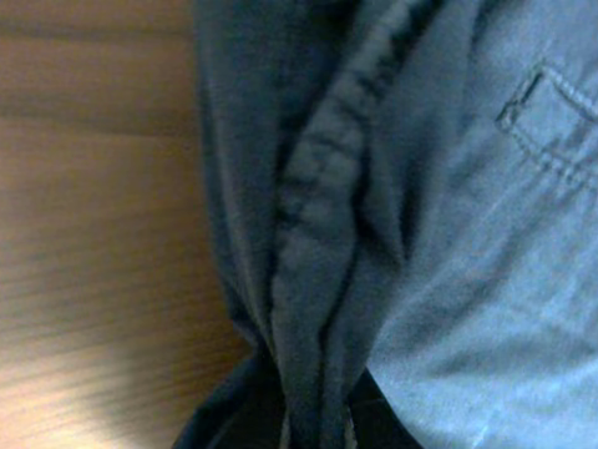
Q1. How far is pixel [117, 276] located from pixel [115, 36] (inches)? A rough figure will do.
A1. approx. 2 inches

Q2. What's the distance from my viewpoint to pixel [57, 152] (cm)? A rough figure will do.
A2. approx. 9 centimetres

